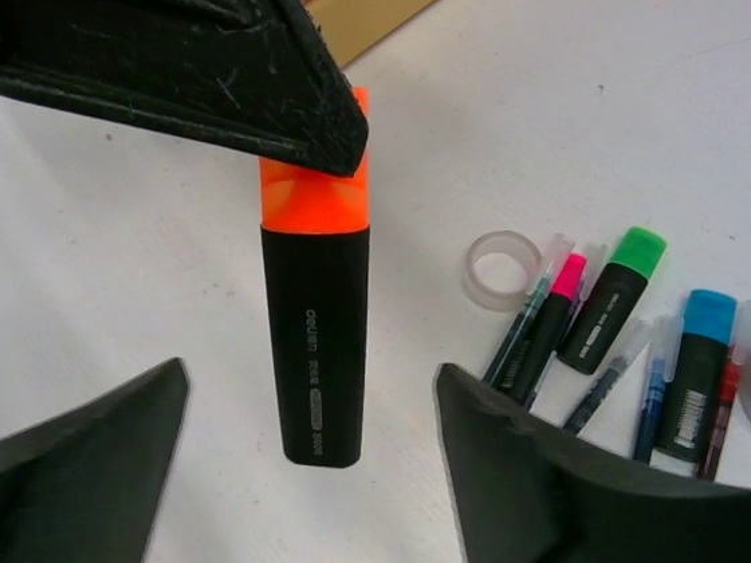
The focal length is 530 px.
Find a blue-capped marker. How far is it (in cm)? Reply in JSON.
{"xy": [688, 416], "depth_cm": 29.4}
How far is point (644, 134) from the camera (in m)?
0.387
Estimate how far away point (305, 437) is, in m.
0.153
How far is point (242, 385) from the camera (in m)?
0.349
